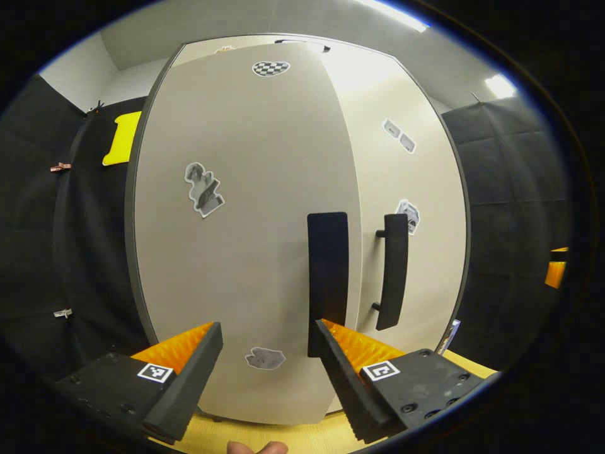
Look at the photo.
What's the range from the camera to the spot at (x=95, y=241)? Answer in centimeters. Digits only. 48.5
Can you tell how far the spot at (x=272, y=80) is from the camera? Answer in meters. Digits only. 0.213
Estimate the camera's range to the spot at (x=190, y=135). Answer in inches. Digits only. 7.8
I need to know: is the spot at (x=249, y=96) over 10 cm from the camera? yes
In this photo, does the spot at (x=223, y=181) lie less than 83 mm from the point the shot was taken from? no
